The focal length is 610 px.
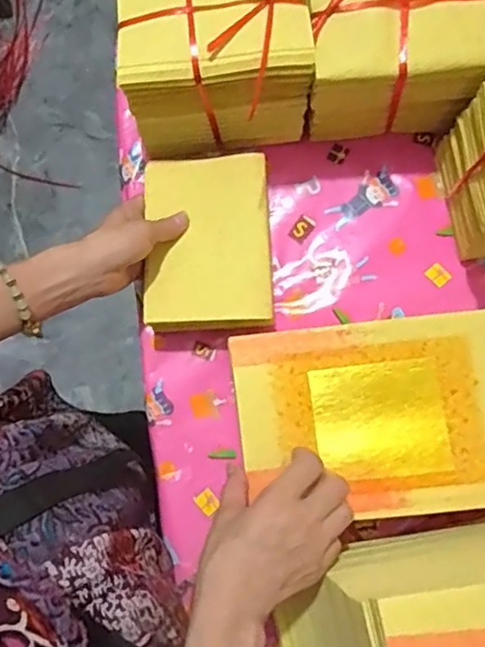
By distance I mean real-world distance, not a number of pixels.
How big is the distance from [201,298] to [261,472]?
16.2 centimetres

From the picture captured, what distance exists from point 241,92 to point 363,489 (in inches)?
13.66

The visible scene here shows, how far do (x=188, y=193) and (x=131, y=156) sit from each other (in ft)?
0.33

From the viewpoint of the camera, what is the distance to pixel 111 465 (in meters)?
0.53

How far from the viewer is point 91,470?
0.50 metres

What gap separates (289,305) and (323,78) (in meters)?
0.22

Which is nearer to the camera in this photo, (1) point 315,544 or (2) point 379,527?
(1) point 315,544

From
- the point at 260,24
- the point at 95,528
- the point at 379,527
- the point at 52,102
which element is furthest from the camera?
the point at 52,102

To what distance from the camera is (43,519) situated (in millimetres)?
413

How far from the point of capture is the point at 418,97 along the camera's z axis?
54.8 centimetres

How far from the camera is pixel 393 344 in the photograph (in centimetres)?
53.0

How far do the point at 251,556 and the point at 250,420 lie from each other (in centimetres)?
12.2

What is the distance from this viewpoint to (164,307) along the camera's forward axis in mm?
560

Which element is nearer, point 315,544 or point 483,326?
point 315,544

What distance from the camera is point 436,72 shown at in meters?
0.51

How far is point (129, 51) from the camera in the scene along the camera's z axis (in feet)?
1.63

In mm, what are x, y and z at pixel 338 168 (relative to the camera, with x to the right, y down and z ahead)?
(98, -159, 627)

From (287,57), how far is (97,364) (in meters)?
1.00

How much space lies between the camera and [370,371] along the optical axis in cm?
52.8

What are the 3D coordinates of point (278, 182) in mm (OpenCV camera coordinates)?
(36, -145, 624)

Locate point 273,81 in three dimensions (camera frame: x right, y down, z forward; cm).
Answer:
(2.6, -20.3, 50.6)

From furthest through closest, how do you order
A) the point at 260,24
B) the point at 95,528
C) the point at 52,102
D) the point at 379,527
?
the point at 52,102 → the point at 379,527 → the point at 260,24 → the point at 95,528

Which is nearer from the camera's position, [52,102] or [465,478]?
[465,478]
